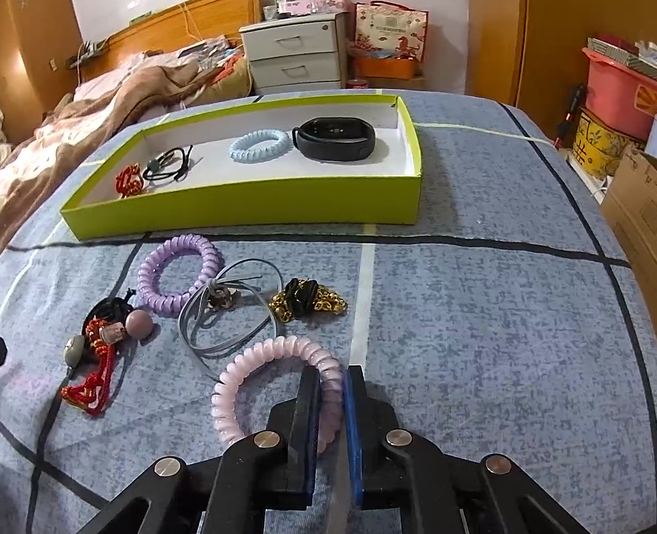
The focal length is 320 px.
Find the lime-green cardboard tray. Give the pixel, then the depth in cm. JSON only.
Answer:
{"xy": [247, 212], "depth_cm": 18.4}

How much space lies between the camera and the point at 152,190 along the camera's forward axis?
0.804ft

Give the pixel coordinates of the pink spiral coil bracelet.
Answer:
[247,368]

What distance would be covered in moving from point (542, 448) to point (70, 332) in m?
0.258

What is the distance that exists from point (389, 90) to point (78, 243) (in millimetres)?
374

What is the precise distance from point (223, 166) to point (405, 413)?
23.1 cm

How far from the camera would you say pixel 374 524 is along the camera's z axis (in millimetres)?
83

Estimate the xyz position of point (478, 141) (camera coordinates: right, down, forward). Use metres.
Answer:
(0.133, -0.115, 0.252)

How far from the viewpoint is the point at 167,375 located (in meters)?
0.129

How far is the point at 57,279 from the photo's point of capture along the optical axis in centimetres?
18.6

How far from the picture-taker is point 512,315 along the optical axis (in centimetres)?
13.4

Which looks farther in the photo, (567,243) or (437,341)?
(567,243)

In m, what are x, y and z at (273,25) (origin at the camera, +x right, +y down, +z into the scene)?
(-0.214, -0.975, 1.007)

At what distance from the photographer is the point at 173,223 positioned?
195mm

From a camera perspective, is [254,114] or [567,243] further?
[254,114]

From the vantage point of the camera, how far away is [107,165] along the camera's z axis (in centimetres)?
25.1

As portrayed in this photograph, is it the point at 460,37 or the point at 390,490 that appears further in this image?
the point at 460,37

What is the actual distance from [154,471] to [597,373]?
6.92 inches

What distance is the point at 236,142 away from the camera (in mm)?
263
